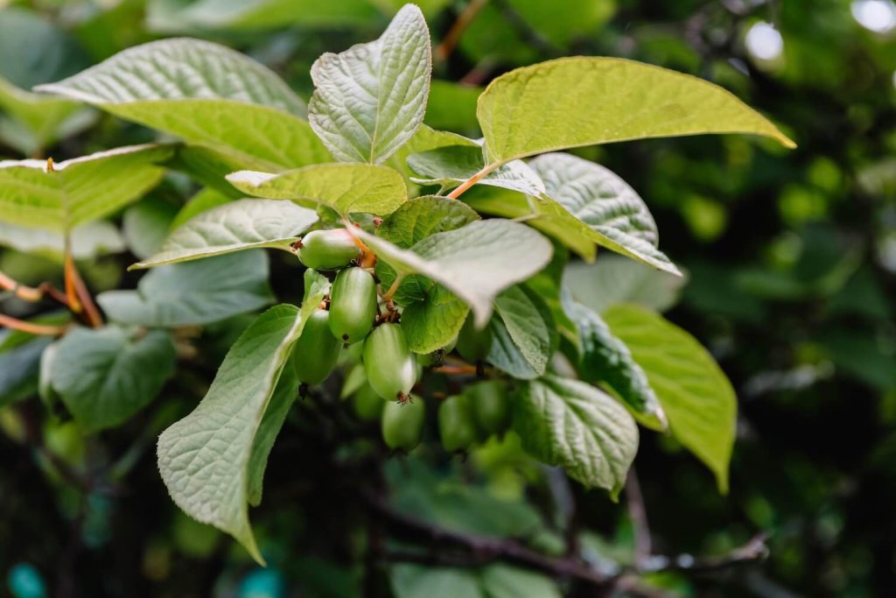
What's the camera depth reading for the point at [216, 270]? From the lens, the point at [216, 270] is about 45.5 cm away.
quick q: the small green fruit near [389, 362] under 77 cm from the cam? yep
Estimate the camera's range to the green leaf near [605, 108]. The green leaf near [605, 108] is at a depth of 31.5 cm.
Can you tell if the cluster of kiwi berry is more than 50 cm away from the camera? nope
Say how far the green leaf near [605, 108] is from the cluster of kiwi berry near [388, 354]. The distance separating the green leaf near [605, 108] and the cluster of kiwi berry near [388, 354] is roughly 10.5 cm.
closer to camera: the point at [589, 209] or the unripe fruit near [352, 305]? Looking at the point at [589, 209] and the unripe fruit near [352, 305], the camera sits closer to the unripe fruit near [352, 305].
